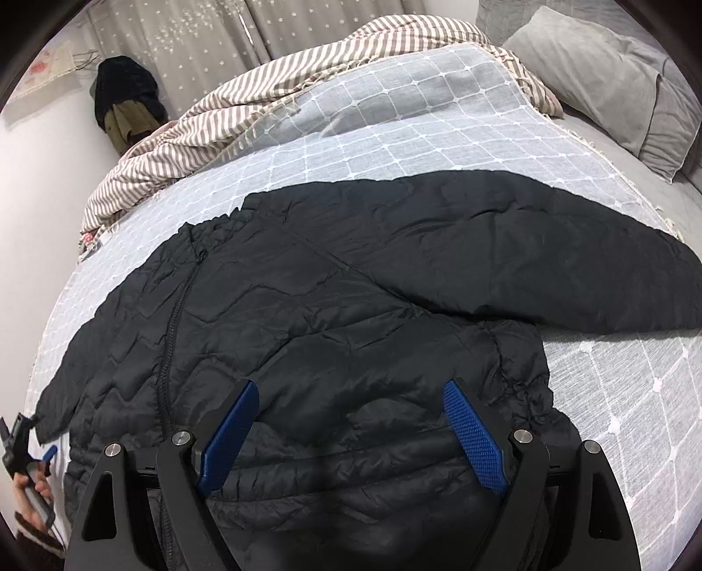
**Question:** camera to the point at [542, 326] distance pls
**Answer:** The range from the camera to the point at [542, 326] is 17.6 cm.

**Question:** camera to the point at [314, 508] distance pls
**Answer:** The range from the camera to the point at [314, 508] is 12.9 cm.

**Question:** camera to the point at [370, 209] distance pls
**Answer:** The range from the camera to the point at [370, 209] is 25.8 cm.

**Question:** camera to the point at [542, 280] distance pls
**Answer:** The range from the camera to the point at [542, 280] is 16.8 cm.

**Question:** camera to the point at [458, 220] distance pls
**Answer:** The range from the camera to the point at [458, 220] is 21.8 cm.

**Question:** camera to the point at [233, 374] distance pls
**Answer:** The range from the camera to the point at [233, 374] is 19.5 cm.

